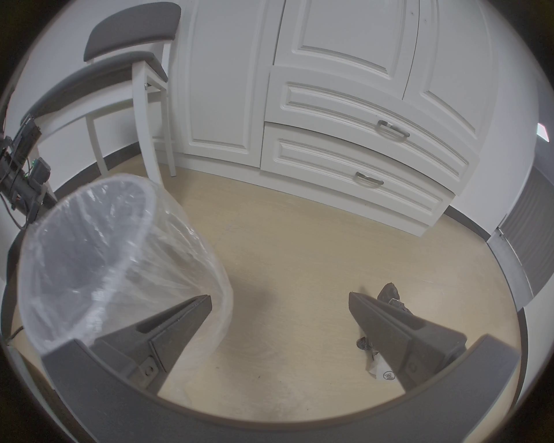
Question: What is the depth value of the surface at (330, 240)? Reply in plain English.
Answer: About 45cm.

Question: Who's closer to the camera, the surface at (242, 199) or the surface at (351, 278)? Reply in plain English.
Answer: The surface at (351, 278) is nearer.

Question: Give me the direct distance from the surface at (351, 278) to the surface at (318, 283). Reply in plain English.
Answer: Around 10cm, point to point.

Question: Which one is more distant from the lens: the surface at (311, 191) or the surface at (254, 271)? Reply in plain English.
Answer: I think the surface at (311, 191).

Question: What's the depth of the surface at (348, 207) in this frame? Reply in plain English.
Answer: I'd estimate 57cm.

